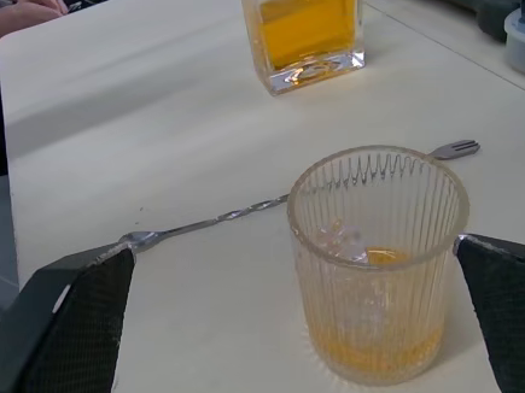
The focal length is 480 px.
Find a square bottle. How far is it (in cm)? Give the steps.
Position in the image: (302, 11)
Edges: (245, 16), (361, 11)
Apparent size = √((361 − 245)² + (16 − 11)²) = 116 px
Real size ≈ 9.5 cm
Depth = focal length × real size / apparent size = 480 × 9.5 / 116 = 39.3 cm
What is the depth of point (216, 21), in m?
0.53
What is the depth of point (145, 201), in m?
0.34
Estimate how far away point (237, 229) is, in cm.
31.1
